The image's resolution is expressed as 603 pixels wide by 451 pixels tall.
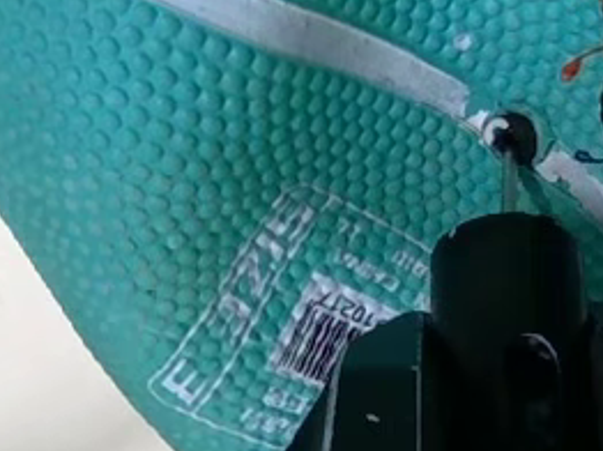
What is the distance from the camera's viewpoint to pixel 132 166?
10.3 centimetres

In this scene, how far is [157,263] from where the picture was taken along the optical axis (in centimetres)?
10.8

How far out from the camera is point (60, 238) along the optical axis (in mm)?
110

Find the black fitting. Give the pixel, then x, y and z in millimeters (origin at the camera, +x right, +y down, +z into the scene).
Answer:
(505,300), at (21, 8, 89)

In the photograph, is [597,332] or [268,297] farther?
[268,297]

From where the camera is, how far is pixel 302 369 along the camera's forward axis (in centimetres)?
11.0

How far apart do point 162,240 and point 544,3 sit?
0.051 metres

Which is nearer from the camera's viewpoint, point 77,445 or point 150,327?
point 150,327

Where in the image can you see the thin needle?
[507,189]

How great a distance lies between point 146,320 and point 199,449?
1.8cm

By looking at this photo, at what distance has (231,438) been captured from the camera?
112 millimetres

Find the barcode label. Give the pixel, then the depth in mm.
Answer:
[298, 314], 110 mm

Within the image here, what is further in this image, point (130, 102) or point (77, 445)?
point (77, 445)

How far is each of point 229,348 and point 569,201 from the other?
0.045m

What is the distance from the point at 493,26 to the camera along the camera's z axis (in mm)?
103

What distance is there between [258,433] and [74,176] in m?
0.037

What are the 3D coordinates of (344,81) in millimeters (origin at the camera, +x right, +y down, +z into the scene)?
(5, -16, 105)

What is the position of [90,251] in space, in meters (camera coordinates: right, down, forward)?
(-0.024, 0.003, 0.109)

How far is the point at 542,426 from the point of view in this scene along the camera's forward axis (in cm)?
8.3

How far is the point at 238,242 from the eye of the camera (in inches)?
4.25
